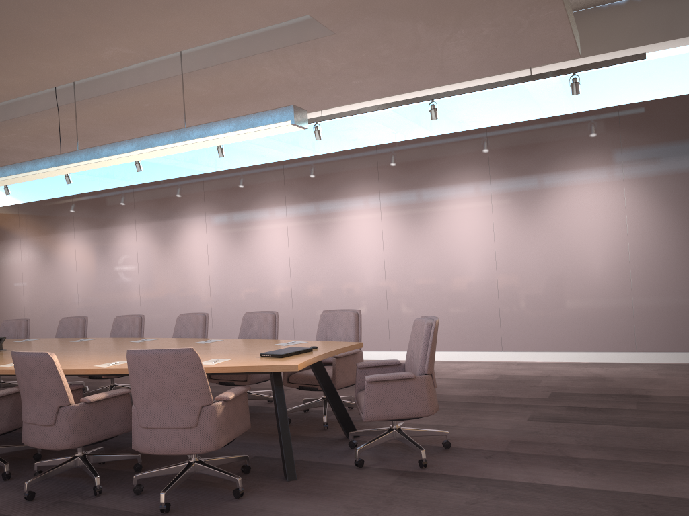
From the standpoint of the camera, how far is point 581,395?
5.61 meters

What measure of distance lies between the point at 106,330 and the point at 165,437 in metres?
8.04

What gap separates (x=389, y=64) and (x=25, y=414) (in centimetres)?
391

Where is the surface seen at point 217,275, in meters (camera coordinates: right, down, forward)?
(-2.06, 0.29, 9.70)

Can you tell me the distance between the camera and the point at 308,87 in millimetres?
5722

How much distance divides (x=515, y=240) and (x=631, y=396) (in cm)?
265

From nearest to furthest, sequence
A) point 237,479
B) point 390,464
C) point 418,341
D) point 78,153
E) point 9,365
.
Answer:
point 237,479 → point 390,464 → point 418,341 → point 9,365 → point 78,153

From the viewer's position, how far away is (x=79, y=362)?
15.2 ft

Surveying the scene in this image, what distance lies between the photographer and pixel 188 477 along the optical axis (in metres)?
3.68

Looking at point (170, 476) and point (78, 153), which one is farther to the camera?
point (78, 153)

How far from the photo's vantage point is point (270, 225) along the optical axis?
9.23 metres

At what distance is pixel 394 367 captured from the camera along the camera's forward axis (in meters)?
4.52

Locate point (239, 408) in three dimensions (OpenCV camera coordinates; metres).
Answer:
(-0.67, 0.96, 3.80)

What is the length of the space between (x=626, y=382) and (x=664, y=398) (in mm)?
735

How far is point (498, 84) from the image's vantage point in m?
6.39

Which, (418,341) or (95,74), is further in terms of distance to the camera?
(95,74)

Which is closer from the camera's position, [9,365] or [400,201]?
[9,365]

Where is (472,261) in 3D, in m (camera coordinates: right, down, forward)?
(1.68, 0.04, 7.84)

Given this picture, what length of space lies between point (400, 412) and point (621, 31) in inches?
220

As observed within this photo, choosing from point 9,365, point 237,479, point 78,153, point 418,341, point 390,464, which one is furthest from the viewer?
point 78,153

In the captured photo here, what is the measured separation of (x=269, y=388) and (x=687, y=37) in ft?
20.4

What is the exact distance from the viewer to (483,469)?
3814 mm

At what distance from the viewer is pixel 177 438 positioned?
11.5 ft
